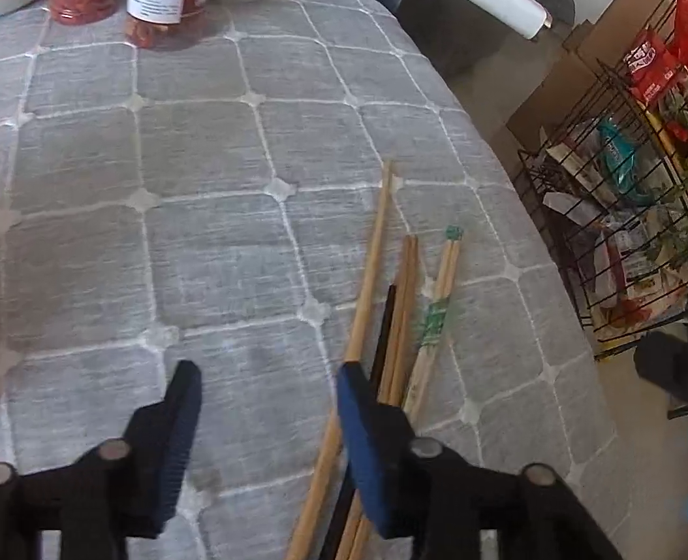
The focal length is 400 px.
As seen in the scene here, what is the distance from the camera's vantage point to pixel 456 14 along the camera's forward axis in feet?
1.91

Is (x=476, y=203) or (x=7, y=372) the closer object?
(x=7, y=372)

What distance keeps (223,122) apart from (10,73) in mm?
154

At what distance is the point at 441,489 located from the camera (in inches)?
2.72

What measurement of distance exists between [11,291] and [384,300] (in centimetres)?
18.0

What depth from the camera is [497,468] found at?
191mm

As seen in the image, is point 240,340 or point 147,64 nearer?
point 240,340

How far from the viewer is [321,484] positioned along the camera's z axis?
15.3 centimetres

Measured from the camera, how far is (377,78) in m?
0.28

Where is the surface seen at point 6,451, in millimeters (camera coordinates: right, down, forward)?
(-130, 72, 107)

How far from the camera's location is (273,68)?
247mm

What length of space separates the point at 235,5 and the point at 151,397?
0.972 feet

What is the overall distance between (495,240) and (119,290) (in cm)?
22.7

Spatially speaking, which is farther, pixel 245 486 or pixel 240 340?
pixel 240 340

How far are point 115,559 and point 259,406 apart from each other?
11.7cm

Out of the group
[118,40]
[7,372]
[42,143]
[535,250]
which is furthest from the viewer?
[535,250]

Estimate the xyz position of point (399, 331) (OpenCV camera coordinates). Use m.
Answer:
(0.027, 0.025, 0.196)

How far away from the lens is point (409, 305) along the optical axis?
0.20 metres

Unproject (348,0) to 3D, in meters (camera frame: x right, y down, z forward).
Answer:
(0.018, -0.272, 0.327)

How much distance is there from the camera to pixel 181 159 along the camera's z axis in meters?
0.19

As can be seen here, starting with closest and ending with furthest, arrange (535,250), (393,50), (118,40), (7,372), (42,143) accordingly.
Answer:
1. (7,372)
2. (42,143)
3. (118,40)
4. (535,250)
5. (393,50)

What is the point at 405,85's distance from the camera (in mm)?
292

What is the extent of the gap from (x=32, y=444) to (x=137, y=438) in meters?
0.09
